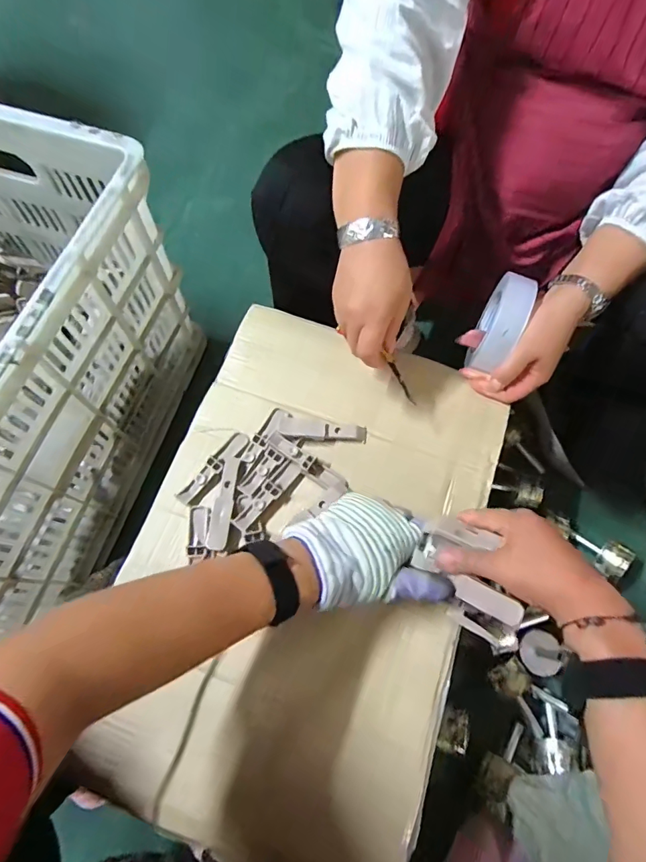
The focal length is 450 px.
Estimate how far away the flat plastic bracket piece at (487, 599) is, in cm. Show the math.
Edges: (450, 580), (523, 617)
Physical size: about 6.9 cm
Size in the image = sqrt((523 - 450)^2 + (617 - 580)^2) = 82 px
Distance from the camera = focal length * physical size / size in the image = 450 * 6.9 / 82 = 37.9 cm
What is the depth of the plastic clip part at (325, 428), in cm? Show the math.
Edges: (276, 427), (366, 434)
Physical size: about 10.3 cm
Size in the image = sqrt((366 - 276)^2 + (434 - 427)^2) = 90 px
Distance from the camera = focal length * physical size / size in the image = 450 * 10.3 / 90 = 51.5 cm
